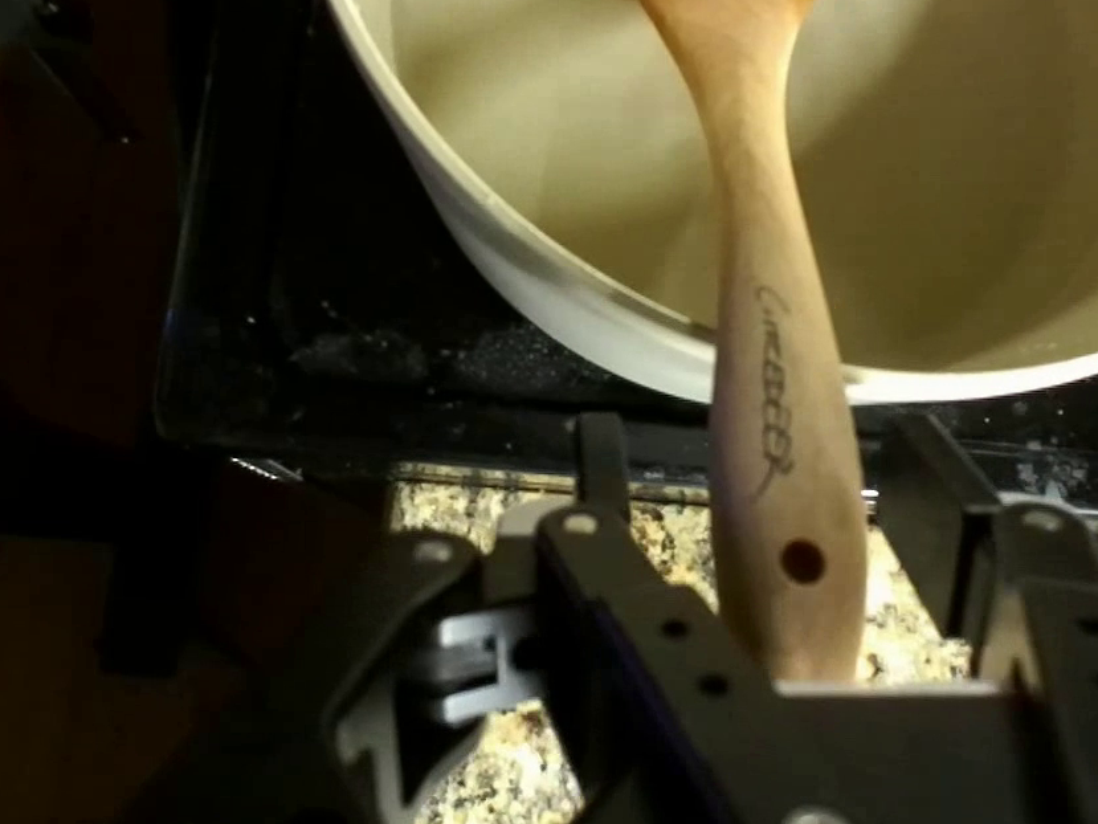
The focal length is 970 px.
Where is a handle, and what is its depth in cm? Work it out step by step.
Location: (788, 513)
Edges: (715, 379), (841, 374)
Size in the image = sqrt((841 - 715)^2 + (379 - 374)^2) = 126 px
Physical size: about 2.1 cm
Distance from the camera = focal length * physical size / size in the image = 970 * 2.1 / 126 = 16.2 cm
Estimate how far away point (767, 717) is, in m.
0.082
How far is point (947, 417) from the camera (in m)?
0.298
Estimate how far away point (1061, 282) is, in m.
0.272
